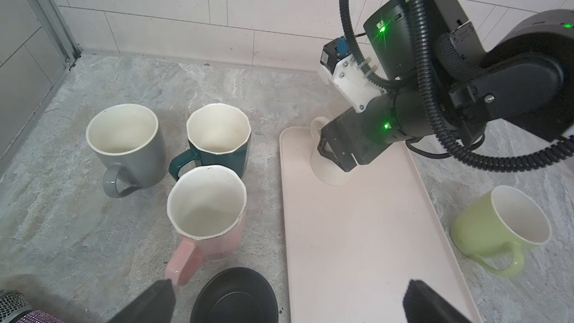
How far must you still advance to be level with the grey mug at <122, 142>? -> Looks like 10.4 inches.
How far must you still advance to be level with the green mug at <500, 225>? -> Looks like 7.5 inches.
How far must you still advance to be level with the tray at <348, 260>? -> Looks like 7.8 inches.
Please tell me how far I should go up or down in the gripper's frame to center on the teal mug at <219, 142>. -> In the tool frame, the vertical correction needed to align with the teal mug at <219, 142> is 2.7 inches down.
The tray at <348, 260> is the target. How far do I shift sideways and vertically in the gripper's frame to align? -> The sideways and vertical offset from the gripper's axis to the tray at <348, 260> is 3.7 inches right and 8.4 inches down.
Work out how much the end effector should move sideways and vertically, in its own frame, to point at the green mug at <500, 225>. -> It's 11.5 inches right and 5.7 inches down in the gripper's frame.
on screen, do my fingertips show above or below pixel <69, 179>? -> The fingertips appear below pixel <69, 179> in the image.
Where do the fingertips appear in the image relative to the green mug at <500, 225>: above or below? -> The fingertips appear below the green mug at <500, 225> in the image.
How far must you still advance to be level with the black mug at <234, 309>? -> Looks like 5.1 inches.
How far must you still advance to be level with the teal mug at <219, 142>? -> Looks like 11.0 inches.
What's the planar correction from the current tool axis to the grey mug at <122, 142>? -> The alignment correction needed for the grey mug at <122, 142> in the gripper's own frame is 9.2 inches left and 2.3 inches down.
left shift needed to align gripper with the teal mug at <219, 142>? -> yes
